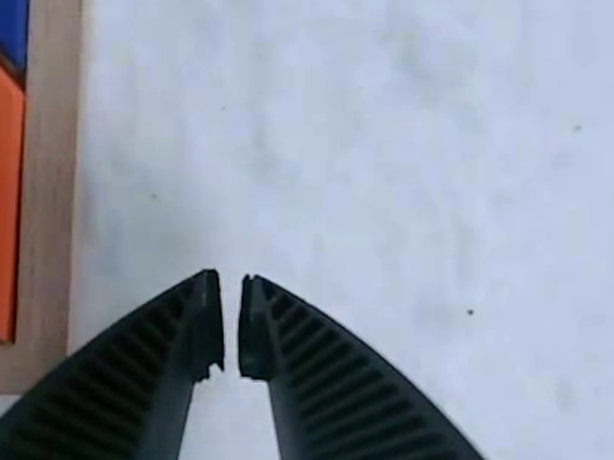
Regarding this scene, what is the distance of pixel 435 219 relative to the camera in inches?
5.46

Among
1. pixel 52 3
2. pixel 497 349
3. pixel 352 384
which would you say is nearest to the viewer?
pixel 352 384

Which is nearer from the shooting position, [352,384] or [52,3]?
[352,384]

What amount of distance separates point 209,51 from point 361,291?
0.057m

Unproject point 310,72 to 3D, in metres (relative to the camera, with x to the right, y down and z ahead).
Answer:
(0.001, -0.032, 0.134)

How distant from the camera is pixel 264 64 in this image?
13.3 cm

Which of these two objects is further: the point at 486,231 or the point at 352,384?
the point at 486,231

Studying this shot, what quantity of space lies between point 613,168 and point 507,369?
46mm

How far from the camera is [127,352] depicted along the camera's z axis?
106mm

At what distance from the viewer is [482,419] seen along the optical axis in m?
0.143

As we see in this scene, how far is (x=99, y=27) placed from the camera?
130 millimetres

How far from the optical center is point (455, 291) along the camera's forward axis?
14.0 cm

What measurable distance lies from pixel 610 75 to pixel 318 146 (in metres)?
0.061

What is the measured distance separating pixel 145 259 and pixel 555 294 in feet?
0.276

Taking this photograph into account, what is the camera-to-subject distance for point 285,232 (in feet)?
0.446

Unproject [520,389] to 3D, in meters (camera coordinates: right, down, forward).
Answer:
(0.044, 0.033, 0.143)

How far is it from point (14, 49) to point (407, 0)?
7.6 cm

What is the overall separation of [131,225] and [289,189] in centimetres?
3.3

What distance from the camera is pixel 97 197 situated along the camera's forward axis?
0.131 meters

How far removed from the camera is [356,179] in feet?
0.448

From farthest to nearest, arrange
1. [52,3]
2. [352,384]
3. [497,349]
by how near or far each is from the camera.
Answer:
[497,349]
[52,3]
[352,384]

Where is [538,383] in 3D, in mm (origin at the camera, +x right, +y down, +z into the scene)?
(48, 32, 143)

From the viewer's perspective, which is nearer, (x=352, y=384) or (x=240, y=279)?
(x=352, y=384)
